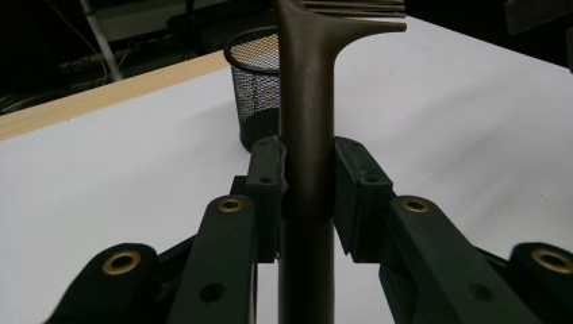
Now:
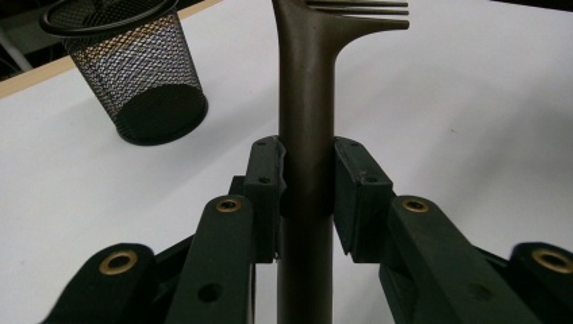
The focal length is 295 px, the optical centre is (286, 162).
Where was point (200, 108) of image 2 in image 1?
hidden
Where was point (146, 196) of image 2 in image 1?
hidden
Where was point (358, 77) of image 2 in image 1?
[450, 128]
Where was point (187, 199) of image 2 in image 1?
hidden
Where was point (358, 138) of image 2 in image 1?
[452, 185]
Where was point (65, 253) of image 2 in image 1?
hidden
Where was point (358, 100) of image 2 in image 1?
[451, 150]
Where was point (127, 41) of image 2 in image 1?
hidden
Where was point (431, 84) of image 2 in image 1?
[519, 146]
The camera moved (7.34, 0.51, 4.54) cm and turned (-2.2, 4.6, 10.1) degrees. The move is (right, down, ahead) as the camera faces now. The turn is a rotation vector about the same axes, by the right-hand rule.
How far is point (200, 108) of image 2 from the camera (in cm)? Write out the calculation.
Match in image 1: hidden, so can't triangulate
Depth by eye ≈ 25.7 cm
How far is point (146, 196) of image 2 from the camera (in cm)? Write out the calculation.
Match in image 1: hidden, so can't triangulate
Depth by eye ≈ 20.9 cm
